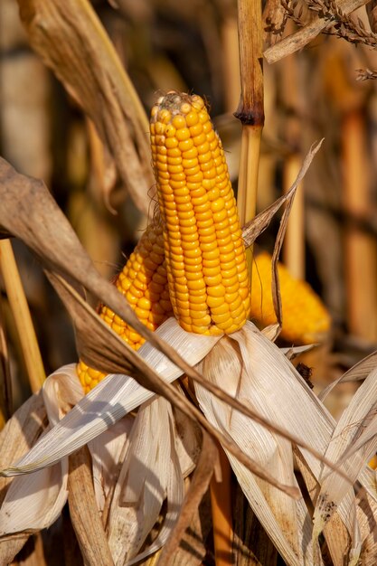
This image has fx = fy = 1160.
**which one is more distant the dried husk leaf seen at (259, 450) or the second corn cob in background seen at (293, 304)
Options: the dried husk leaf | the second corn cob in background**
the second corn cob in background

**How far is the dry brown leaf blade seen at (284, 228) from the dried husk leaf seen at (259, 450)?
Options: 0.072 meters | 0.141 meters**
0.141 meters

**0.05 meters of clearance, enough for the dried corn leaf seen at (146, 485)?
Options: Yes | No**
Yes

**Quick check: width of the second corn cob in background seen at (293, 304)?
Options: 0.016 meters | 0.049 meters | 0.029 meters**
0.049 meters

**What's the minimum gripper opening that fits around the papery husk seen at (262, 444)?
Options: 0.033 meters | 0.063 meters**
0.063 meters

